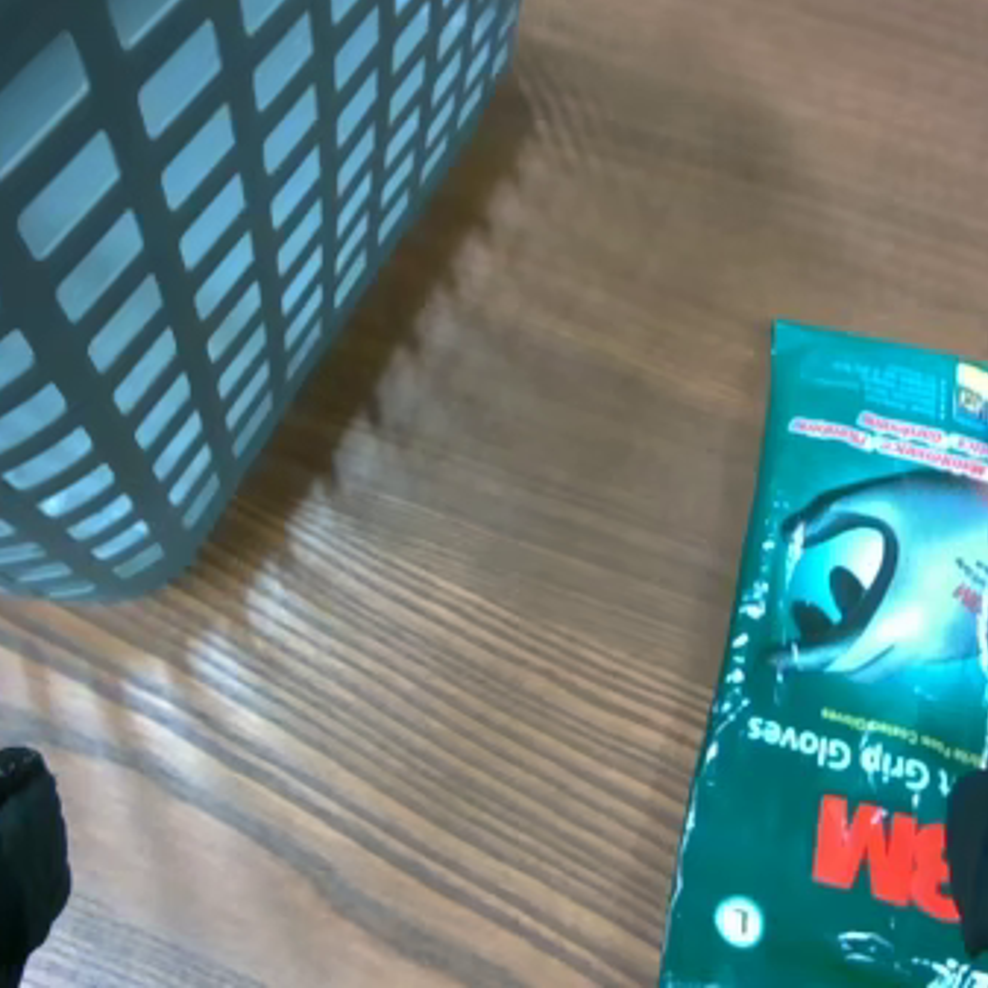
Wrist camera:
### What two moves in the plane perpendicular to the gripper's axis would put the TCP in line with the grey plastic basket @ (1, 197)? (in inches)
Left: 3.5in, then up: 1.6in.

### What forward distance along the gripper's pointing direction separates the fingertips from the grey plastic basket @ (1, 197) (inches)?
3.7in.

